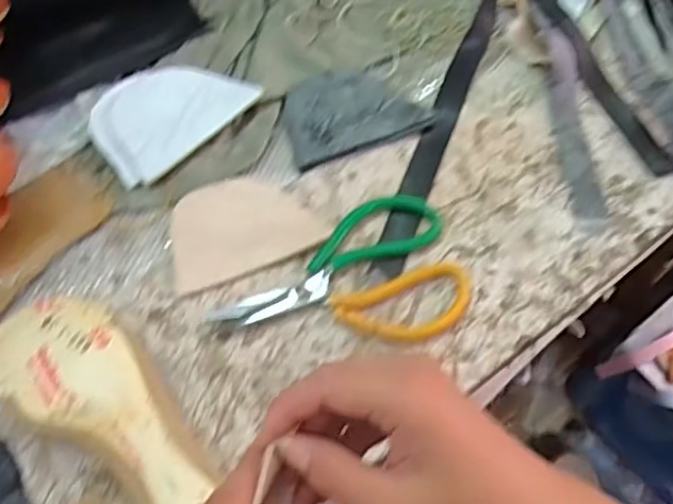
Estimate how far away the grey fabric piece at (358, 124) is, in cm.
55.8
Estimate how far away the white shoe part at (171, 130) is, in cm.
54.7
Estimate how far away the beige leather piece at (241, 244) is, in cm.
50.3
